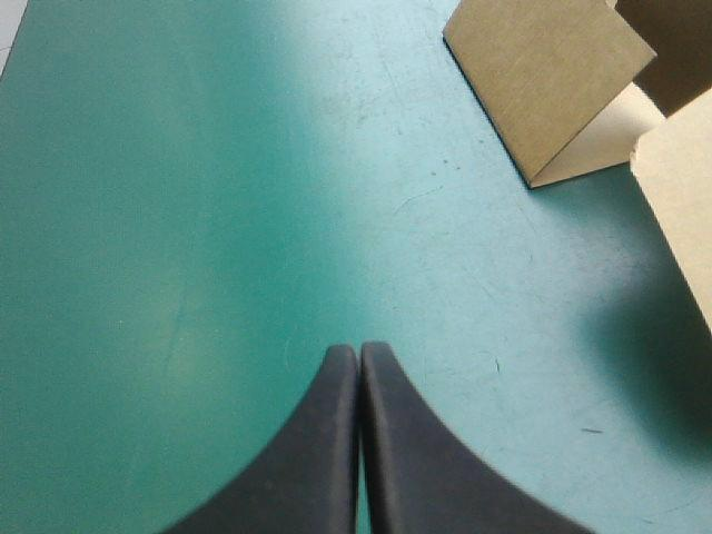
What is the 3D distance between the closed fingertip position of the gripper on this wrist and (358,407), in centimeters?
2.2

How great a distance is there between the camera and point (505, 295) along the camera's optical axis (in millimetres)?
310

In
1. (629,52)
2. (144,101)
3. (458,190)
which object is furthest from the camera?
(144,101)

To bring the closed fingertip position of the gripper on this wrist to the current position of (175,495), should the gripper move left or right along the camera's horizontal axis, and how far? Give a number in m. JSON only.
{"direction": "left", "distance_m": 0.090}

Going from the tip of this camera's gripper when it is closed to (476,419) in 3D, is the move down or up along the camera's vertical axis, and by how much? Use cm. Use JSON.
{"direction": "down", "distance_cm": 5.8}

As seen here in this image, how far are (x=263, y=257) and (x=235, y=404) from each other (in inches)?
3.78

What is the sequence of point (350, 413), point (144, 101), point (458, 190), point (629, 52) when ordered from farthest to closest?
point (144, 101)
point (458, 190)
point (629, 52)
point (350, 413)

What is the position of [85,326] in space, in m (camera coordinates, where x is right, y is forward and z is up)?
(-0.168, 0.350, -0.055)

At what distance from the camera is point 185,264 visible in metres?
0.364

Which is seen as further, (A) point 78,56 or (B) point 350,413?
(A) point 78,56

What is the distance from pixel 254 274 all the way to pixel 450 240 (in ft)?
0.409

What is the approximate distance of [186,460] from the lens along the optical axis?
0.947 feet

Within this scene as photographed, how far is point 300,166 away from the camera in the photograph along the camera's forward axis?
1.308ft

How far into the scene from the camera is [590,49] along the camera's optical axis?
310 millimetres

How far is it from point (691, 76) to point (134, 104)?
0.416 meters

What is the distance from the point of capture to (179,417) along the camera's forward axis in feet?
0.993

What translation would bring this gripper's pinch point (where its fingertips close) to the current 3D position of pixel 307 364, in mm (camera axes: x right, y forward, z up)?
(-26, 187, -38)

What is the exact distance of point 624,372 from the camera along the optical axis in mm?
274

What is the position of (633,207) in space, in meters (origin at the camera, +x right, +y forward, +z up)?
(0.167, 0.328, 0.019)

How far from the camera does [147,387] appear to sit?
1.040ft

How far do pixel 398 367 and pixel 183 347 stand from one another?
0.828ft

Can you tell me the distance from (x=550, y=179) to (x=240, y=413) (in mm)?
233

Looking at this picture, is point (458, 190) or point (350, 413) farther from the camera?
point (458, 190)

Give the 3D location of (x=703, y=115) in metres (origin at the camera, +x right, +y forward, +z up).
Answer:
(0.144, 0.228, 0.051)

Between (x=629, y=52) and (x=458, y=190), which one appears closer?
(x=629, y=52)

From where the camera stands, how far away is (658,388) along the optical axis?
0.267 m

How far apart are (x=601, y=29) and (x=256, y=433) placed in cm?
28.6
